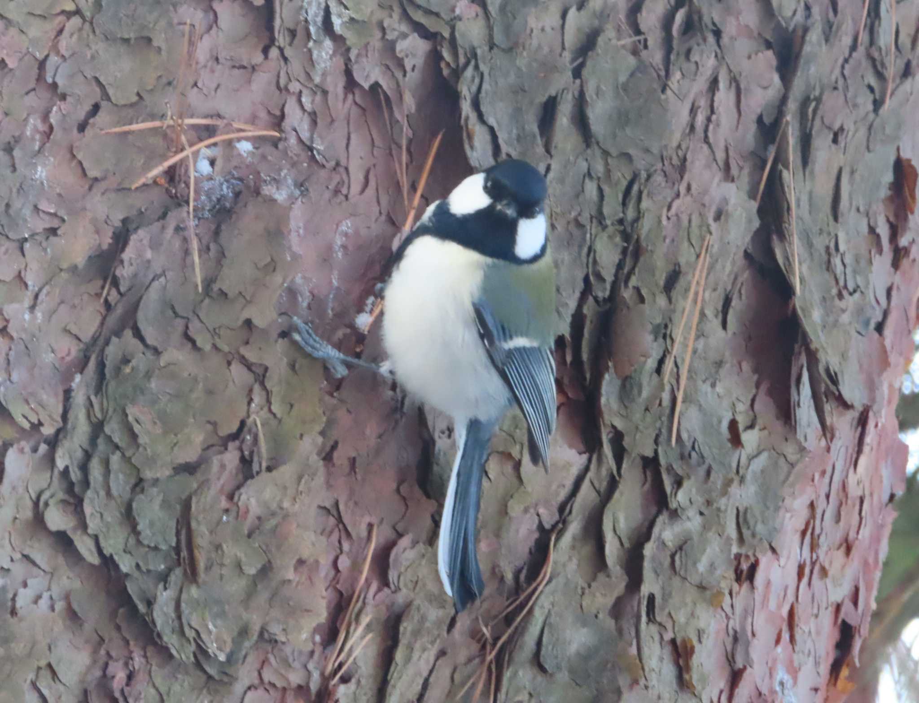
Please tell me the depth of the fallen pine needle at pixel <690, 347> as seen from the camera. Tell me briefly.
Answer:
32.5 cm, roughly.
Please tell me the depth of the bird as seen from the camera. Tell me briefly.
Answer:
32.8 cm, roughly.
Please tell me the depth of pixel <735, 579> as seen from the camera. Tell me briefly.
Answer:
32.2 cm, roughly.
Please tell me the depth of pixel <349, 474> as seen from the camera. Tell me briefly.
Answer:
30.5 cm, roughly.
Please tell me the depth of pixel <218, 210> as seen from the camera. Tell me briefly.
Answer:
30.1 cm, roughly.
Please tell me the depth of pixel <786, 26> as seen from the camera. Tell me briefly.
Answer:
34.1 cm, roughly.
